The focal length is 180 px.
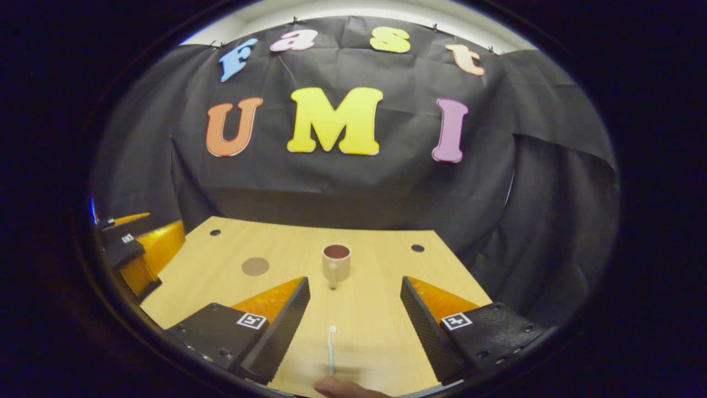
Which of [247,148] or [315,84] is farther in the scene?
[247,148]

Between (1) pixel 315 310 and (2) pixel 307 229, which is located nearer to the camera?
(1) pixel 315 310

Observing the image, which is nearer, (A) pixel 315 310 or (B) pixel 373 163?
(A) pixel 315 310

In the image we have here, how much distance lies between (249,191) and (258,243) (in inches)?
10.66

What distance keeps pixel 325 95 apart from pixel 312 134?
0.19m

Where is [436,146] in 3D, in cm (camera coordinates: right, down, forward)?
(32.9, -26.1, 62.1)

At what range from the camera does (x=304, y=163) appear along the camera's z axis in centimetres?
65.3

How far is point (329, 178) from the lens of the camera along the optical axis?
67.0cm

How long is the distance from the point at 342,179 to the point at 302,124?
299 mm

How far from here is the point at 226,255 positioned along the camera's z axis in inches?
18.42

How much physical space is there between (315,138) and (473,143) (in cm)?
67.3

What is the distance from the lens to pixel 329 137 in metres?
0.62

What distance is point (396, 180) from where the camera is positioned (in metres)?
0.67

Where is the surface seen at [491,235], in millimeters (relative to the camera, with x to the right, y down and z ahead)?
(713, 186, 702)

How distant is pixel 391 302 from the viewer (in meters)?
0.38

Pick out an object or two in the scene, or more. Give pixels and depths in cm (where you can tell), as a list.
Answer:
- cup (336, 264): 42.2 cm
- toothbrush (330, 349)

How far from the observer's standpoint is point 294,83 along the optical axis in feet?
1.77

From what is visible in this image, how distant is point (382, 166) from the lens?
2.147 ft
